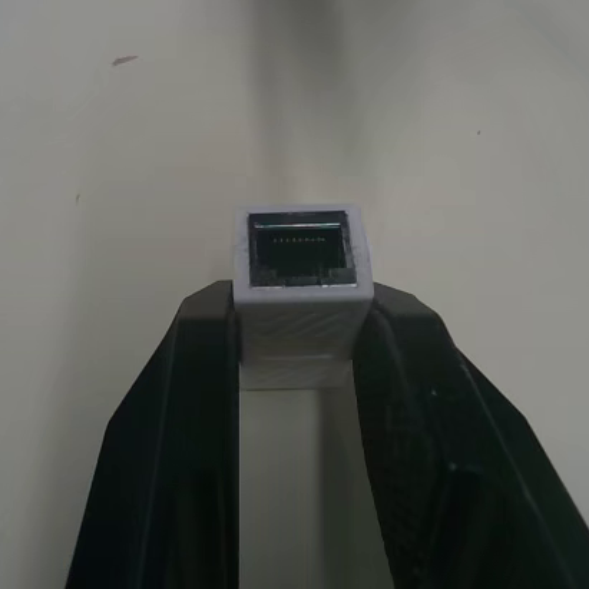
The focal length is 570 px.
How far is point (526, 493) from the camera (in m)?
0.058
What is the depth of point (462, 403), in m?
0.065
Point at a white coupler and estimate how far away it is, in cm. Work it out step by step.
Pixel: (301, 258)
Edge pixels: (234, 299), (371, 294)
Apparent size = √((371 - 234)² + (299 - 294)²) = 137 px
Real size ≈ 2.0 cm
Distance from the camera = focal length × real size / apparent size = 570 × 2.0 / 137 = 8.3 cm
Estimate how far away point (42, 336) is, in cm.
11.0
